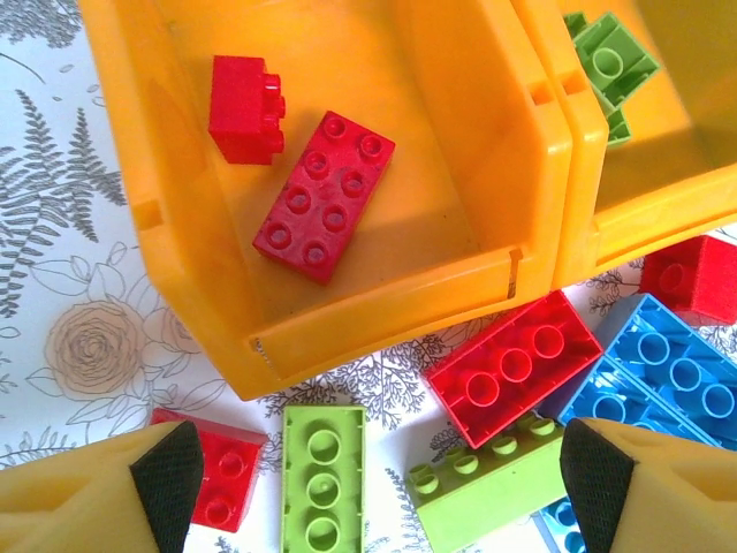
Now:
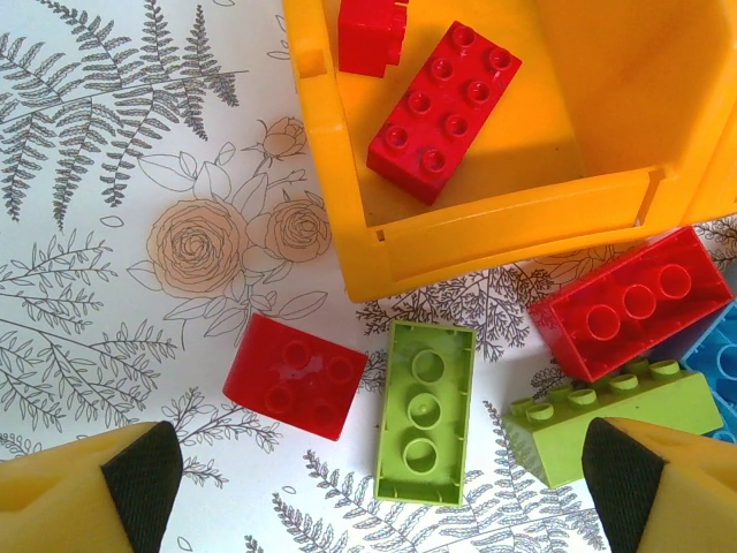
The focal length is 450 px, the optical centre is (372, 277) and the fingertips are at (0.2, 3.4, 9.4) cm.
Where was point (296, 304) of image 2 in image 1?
[197, 394]
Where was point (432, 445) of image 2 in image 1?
[332, 522]
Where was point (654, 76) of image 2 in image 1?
[502, 161]
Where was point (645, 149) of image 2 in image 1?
[508, 224]
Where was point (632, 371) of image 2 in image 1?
[515, 432]
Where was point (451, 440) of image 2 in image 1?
[353, 514]
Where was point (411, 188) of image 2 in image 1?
[303, 273]
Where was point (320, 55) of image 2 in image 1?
[156, 206]
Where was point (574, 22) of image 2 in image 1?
[441, 99]
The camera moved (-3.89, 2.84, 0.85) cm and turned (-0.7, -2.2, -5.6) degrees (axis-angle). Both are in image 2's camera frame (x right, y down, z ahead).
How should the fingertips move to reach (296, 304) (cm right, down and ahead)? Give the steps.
Match in image 1: (197, 394)
Lens distortion: small
Without the rotation = (197, 394) rotated by (0.7, 2.2, 5.6) degrees = (207, 370)
Parallax in x = 207 - 296 = -89 px
Pixels from centre = 207 - 372 = -165 px
Depth = (focal length × move right - pixels from centre × move ahead) / parallax = (450 × (-3.89) - (-165) × 0.85) / (-89) = (-1750.5 - (-140.25)) / (-89) = -1610.25 / (-89) = 18.1 cm
Right of the camera = (x - centre x) × depth / focal length = (296 - 372) × 18.1 / 450 = -3.1 cm
Down from the camera = (y - centre y) × depth / focal length = (304 - 277) × 18.1 / 450 = 1.1 cm
From the fingertips = (right, down, depth) - fingertips = (-3.1, 1.1, 18.1) - (0.2, 3.4, 9.4) = (-3.3, -2.3, 8.7) cm
Between the fingers? no
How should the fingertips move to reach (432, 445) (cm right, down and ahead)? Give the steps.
Match in image 1: (332, 522)
Lens distortion: small
Without the rotation = (332, 522) rotated by (0.7, 2.2, 5.6) degrees = (326, 510)
Parallax in x = 326 - 432 = -106 px
Pixels from centre = 326 - 372 = -46 px
Depth = (focal length × move right - pixels from centre × move ahead) / parallax = (450 × (-3.89) - (-46) × 0.85) / (-106) = (-1750.5 - (-39.1)) / (-106) = -1711.4 / (-106) = 16.1 cm
Right of the camera = (x - centre x) × depth / focal length = (432 - 372) × 16.1 / 450 = 2.1 cm
Down from the camera = (y - centre y) × depth / focal length = (445 - 277) × 16.1 / 450 = 6.0 cm
From the fingertips = (right, down, depth) - fingertips = (2.1, 6.0, 16.1) - (0.2, 3.4, 9.4) = (1.9, 2.6, 6.7) cm
Between the fingers? no
